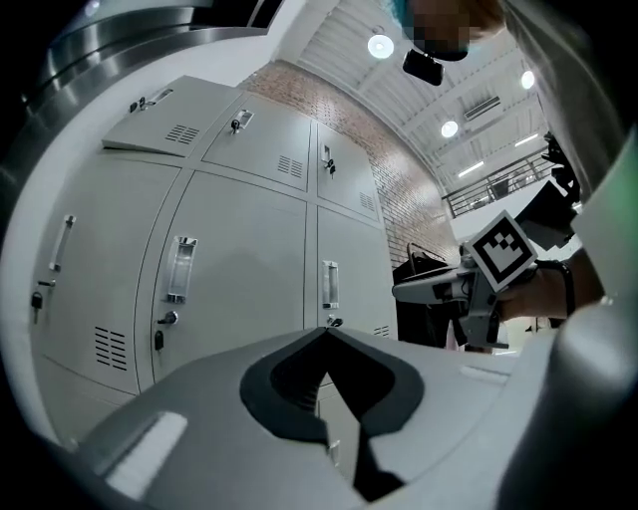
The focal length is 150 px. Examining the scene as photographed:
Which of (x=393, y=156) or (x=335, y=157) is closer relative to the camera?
(x=335, y=157)

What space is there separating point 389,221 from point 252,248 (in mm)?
1405

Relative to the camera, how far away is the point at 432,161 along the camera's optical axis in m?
3.979

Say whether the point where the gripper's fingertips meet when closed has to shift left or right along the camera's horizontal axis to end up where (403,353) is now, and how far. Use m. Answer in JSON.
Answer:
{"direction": "right", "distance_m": 0.035}

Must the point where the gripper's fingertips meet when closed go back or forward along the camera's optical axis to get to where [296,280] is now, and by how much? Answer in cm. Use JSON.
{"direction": "forward", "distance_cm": 18.0}

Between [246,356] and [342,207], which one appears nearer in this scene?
[246,356]

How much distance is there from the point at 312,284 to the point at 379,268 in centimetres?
23.7

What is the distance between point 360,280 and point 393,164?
2413 mm

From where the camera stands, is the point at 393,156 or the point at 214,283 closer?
the point at 214,283

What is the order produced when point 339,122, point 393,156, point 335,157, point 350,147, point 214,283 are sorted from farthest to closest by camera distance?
point 393,156 → point 339,122 → point 350,147 → point 335,157 → point 214,283

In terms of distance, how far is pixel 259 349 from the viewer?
7.3 centimetres

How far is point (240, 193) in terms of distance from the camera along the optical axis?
10.83 inches

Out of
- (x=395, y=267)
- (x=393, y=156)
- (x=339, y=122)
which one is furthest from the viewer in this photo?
(x=393, y=156)

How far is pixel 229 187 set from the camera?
0.265 m

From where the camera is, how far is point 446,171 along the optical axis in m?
4.050

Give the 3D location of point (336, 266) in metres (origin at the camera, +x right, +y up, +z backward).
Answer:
(0.037, -0.034, -0.353)

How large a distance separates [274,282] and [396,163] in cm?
276.7

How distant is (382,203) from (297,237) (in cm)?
136.2

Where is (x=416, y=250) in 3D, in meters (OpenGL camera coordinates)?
(0.766, 0.015, -1.094)

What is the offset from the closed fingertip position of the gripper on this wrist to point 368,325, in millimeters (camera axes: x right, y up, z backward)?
(113, -133, -242)

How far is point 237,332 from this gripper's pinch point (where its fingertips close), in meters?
0.187

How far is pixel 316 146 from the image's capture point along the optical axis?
1.501 feet

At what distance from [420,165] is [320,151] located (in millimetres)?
4446

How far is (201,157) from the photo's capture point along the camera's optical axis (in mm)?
241

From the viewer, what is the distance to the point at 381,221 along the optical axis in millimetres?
525

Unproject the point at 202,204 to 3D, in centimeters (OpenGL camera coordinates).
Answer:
(-21.7, 8.8, -22.8)

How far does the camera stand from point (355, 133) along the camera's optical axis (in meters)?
1.689
